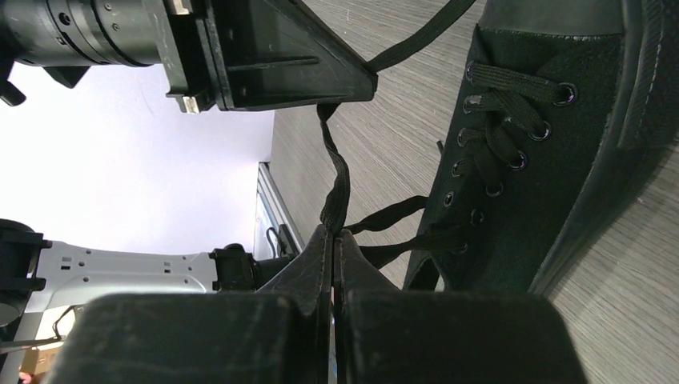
1. Between point [556, 62] and point [51, 249], which is nearer the lens? Tell me briefly.
Point [556, 62], it seems.
2. Which of point [580, 326] and point [151, 136] is the camera farther from? Tell me briefly.
The farther one is point [151, 136].
3. Work out whether point [58, 122] or point [617, 200] is the more distant one. Tell me briefly.
point [58, 122]
4. What's the distance from my viewpoint to point [355, 158]? Tell me briefly.
0.377 m, roughly.
5. How far apart are point [151, 136] and point [617, 200] in real space, point to point? Tell me briefly.
About 0.722 m.
